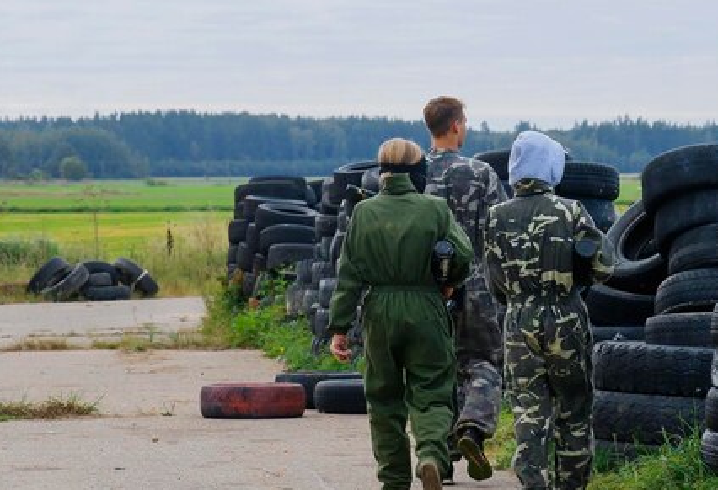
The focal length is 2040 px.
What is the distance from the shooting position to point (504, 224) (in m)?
10.1

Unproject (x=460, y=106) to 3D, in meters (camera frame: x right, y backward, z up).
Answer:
(0.57, -11.40, 0.77)

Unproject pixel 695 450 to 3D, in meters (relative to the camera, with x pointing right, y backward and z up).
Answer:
(1.74, -10.52, -1.06)

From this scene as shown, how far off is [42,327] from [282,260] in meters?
4.65

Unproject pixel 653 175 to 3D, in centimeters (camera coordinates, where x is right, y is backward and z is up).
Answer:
(202, -1404, 47)

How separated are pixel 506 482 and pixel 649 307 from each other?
3.23m

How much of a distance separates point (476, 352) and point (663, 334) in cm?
134

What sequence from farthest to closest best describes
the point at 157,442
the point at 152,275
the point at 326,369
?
the point at 152,275 → the point at 326,369 → the point at 157,442

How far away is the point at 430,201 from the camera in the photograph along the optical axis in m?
10.6

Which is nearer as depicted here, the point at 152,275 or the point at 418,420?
the point at 418,420

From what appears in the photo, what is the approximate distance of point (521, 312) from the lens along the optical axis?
10050 mm

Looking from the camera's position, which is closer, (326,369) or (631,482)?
(631,482)

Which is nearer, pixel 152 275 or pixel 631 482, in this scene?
pixel 631 482

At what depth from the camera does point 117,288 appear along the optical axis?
3826 cm

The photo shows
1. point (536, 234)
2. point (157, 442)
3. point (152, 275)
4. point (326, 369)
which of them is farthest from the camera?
point (152, 275)

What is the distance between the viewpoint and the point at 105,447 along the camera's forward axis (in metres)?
13.7

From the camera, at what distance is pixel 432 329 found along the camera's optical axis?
412 inches

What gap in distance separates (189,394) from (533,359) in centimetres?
859

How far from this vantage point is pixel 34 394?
18288 mm

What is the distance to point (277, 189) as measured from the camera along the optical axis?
33638 millimetres

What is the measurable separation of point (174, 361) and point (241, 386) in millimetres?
6693

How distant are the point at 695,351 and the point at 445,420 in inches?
62.6

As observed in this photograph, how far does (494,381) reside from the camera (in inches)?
443
